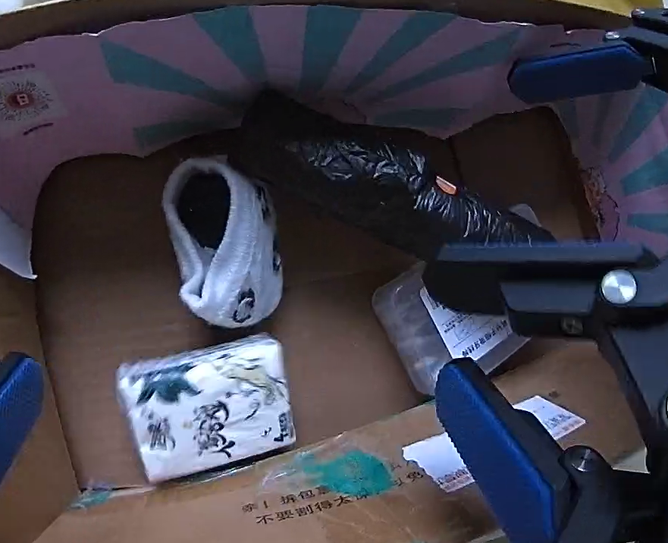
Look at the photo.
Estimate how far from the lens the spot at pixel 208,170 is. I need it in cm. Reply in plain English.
Roughly 16.8 cm.

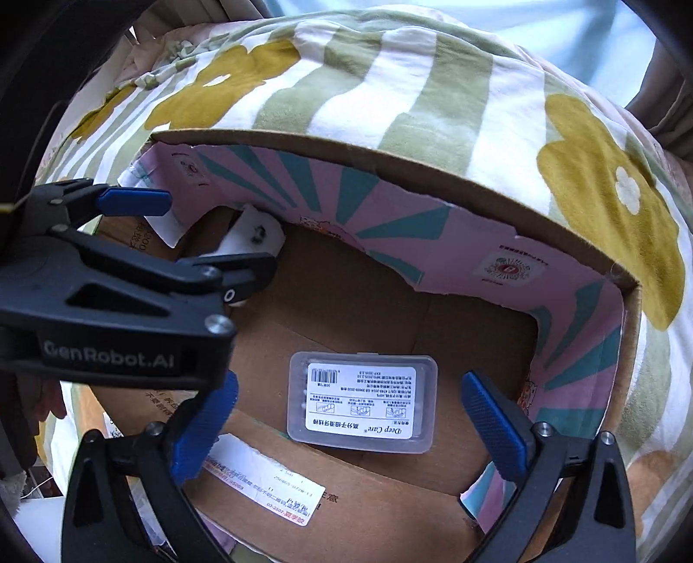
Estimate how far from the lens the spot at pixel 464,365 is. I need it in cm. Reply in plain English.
Roughly 16.4 cm.

